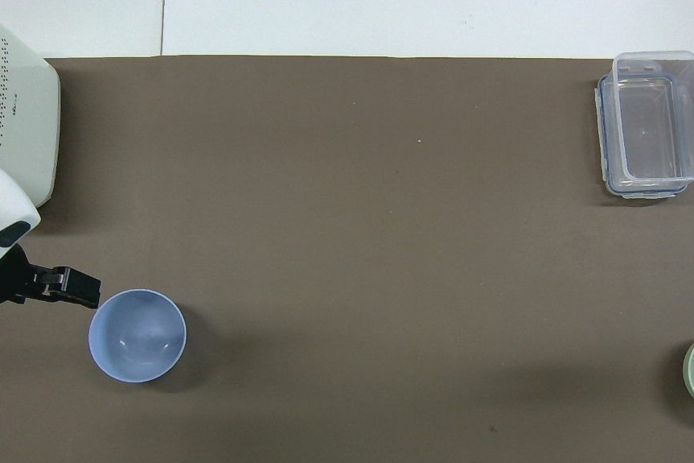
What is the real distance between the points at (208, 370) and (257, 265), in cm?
17.8
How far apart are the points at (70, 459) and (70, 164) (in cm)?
45.9
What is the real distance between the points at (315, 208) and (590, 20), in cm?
55.1
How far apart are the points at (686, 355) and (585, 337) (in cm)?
15.4
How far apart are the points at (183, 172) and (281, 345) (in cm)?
32.0
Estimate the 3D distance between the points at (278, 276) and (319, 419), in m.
0.230
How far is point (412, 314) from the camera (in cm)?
85.0
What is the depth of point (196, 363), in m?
0.848
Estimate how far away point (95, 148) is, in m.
0.883
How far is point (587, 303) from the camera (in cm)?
85.3
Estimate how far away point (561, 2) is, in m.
0.913
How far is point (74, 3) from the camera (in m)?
0.920
